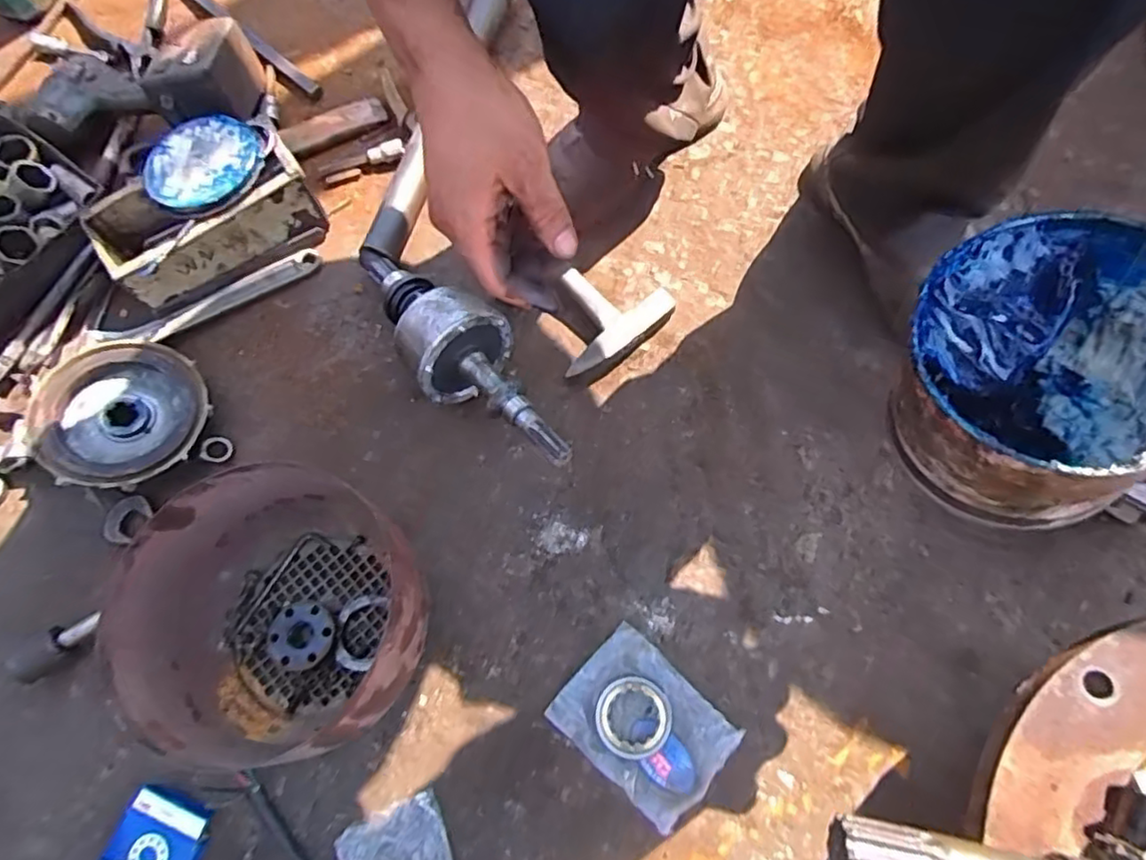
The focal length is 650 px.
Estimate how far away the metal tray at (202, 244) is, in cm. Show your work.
Edge pixels: (102, 265), (304, 175)
Physical size ≈ 23.0 cm
Apparent size = √((304 − 102)² + (265 − 175)²) = 221 px
Distance = focal length × physical size ÷ apparent size = 650 × 23.0 ÷ 221 = 67.6 cm
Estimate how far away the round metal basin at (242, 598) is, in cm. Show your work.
Edge pixels: (97, 623), (427, 623)
Physical size ≈ 26.0 cm
Apparent size = 427 − 97 = 330 px
Distance = focal length × physical size ÷ apparent size = 650 × 26.0 ÷ 330 = 51.2 cm
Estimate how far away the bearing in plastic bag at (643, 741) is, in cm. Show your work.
Edge pixels: (579, 669), (707, 791)
Physical size ≈ 14.1 cm
Apparent size = √((707 − 579)² + (791 − 669)²) = 177 px
Distance = focal length × physical size ÷ apparent size = 650 × 14.1 ÷ 177 = 51.8 cm
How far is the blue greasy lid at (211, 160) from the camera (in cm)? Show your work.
Edge pixels: (143, 164), (264, 164)
Physical size ≈ 11.9 cm
Apparent size = 264 − 143 = 121 px
Distance = focal length × physical size ÷ apparent size = 650 × 11.9 ÷ 121 = 63.9 cm
